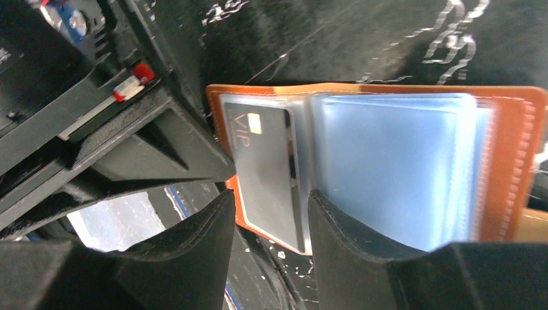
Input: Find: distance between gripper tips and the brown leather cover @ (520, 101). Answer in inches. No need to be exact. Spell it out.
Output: four inches
